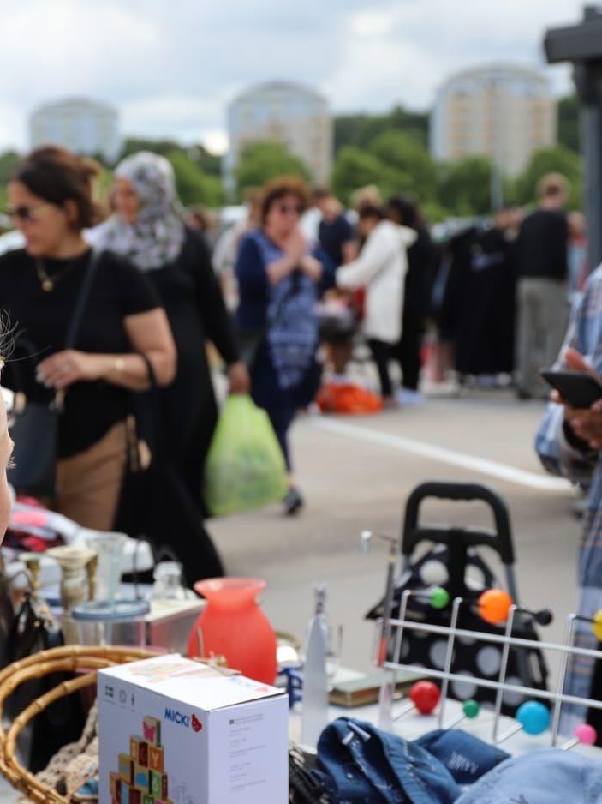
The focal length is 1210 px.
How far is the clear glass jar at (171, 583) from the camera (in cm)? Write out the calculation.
Edge pixels: (150, 597), (196, 597)
Real span: about 9.2 cm
Span in the image = 196 - 150 = 46 px
Depth = focal length * real span / span in the image = 1210 * 9.2 / 46 = 242.0 cm
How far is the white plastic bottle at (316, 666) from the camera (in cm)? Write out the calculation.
Edge pixels: (315, 588), (314, 747)
Real span: about 27.9 cm
Span in the image = sqrt((315 - 314)^2 + (747 - 588)^2) = 159 px
Depth = focal length * real span / span in the image = 1210 * 27.9 / 159 = 212.3 cm
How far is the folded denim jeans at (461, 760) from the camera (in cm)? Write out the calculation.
Edge pixels: (428, 732), (478, 779)
Real span: about 10.7 cm
Span in the image = sqrt((478 - 428)^2 + (779 - 732)^2) = 69 px
Depth = focal length * real span / span in the image = 1210 * 10.7 / 69 = 187.6 cm
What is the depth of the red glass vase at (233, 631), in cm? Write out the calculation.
Edge pixels: (256, 578), (256, 681)
Real span: about 18.0 cm
Span in the image = 681 - 578 = 103 px
Depth = focal length * real span / span in the image = 1210 * 18.0 / 103 = 211.5 cm
